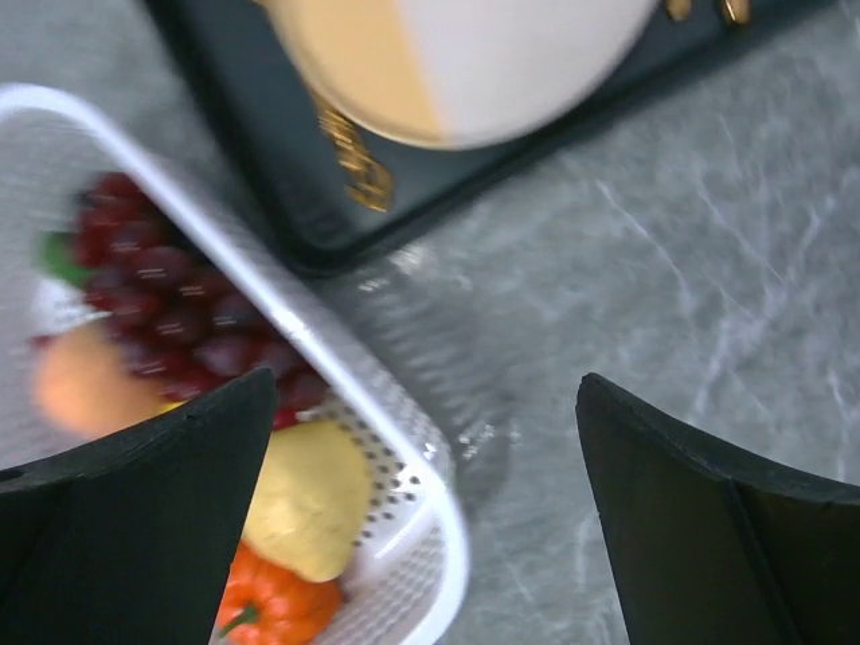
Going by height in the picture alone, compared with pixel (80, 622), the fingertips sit higher.
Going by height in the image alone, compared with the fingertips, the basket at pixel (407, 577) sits lower.
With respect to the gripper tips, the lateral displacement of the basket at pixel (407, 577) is 14 millimeters to the left.
